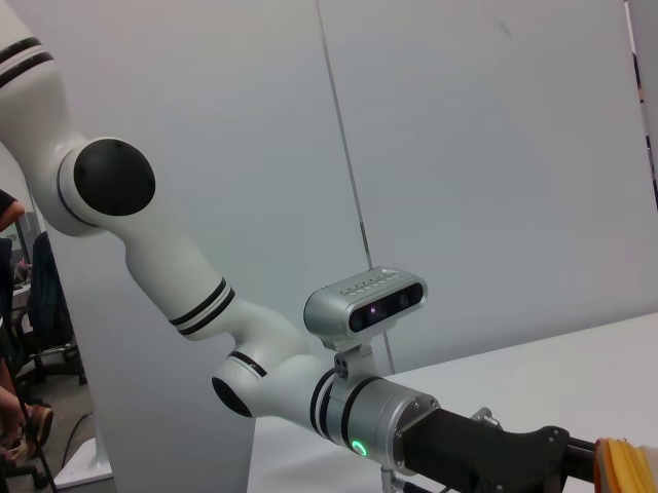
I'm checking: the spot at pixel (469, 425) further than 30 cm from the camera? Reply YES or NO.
YES
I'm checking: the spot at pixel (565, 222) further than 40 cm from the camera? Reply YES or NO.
YES
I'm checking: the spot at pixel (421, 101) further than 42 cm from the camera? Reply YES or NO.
YES
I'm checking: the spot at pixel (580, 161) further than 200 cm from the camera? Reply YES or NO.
NO
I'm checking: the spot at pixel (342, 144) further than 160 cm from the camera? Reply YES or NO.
NO
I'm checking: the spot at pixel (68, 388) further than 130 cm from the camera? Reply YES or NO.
YES
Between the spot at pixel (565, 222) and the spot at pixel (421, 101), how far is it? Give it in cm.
26.9 cm
